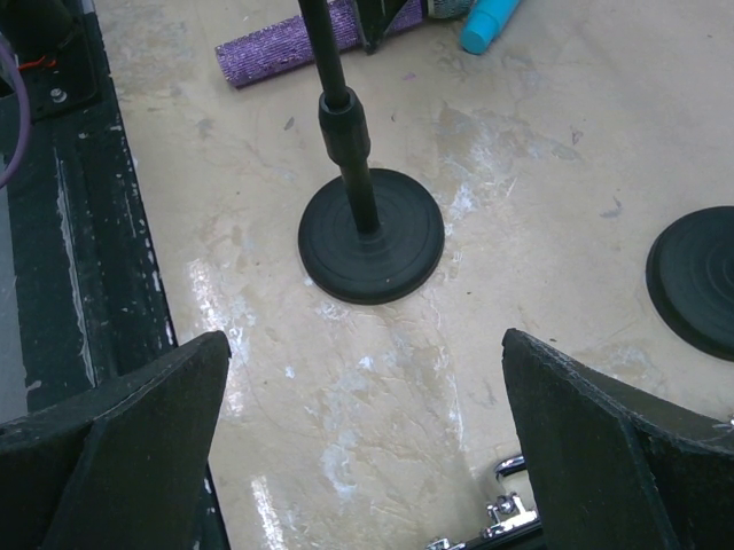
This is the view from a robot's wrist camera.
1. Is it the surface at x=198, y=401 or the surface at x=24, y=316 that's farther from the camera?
surface at x=24, y=316
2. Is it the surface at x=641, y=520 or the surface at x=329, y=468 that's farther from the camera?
surface at x=329, y=468
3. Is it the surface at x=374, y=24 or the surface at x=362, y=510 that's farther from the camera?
surface at x=374, y=24
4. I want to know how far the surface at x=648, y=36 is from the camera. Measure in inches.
16.8
